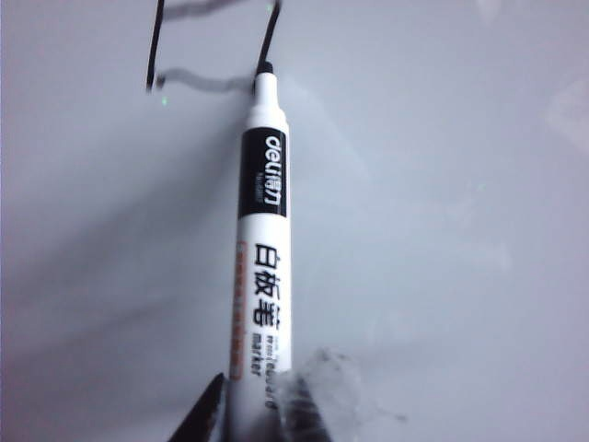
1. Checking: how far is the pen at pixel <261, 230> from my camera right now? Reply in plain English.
I'd say 10.8 centimeters.
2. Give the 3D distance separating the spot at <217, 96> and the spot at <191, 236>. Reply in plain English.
Roughly 6.0 centimeters in a straight line.
